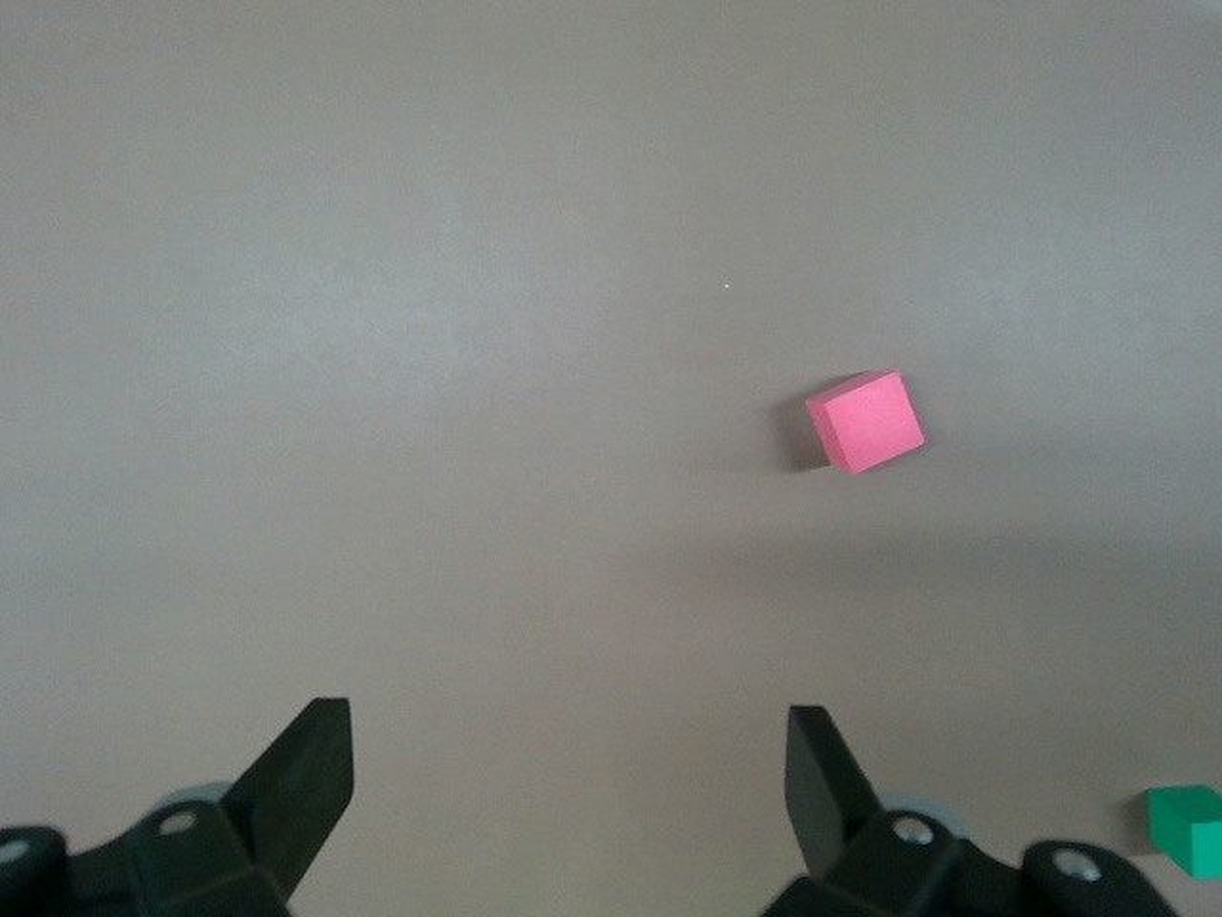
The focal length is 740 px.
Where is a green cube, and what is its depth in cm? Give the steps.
Pixel: (1186, 812)
Edges: (1184, 786), (1184, 870)
Apparent size = 870 - 786 = 84 px
Actual size ≈ 6.7 cm
Depth = focal length * actual size / apparent size = 740 * 6.7 / 84 = 59.0 cm
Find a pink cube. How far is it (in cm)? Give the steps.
Pixel: (863, 415)
Edges: (821, 440), (910, 401)
Apparent size = sqrt((910 - 821)^2 + (440 - 401)^2) = 97 px
Actual size ≈ 7.1 cm
Depth = focal length * actual size / apparent size = 740 * 7.1 / 97 = 54.2 cm
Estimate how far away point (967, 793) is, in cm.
65.0
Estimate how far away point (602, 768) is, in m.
0.65
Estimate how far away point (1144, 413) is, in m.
0.60
